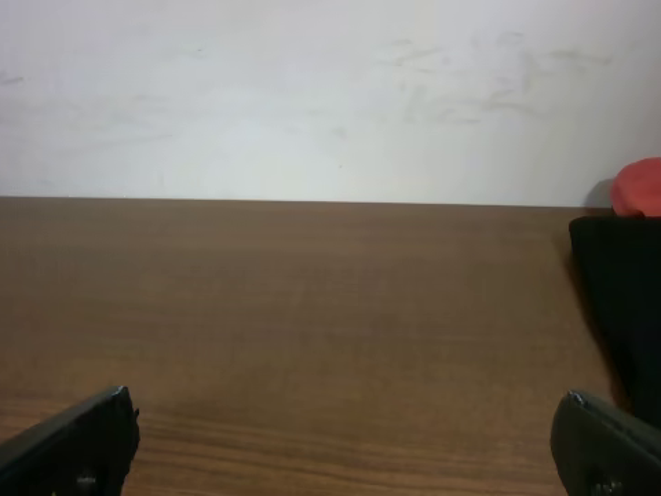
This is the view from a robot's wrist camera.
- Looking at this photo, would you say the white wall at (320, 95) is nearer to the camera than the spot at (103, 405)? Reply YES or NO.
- NO
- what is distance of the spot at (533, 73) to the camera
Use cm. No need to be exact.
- 53 centimetres
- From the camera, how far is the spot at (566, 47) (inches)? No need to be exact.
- 20 inches
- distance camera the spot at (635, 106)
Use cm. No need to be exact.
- 53 centimetres
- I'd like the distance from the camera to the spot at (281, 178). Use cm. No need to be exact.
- 64 centimetres
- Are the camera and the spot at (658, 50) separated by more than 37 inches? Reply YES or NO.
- NO
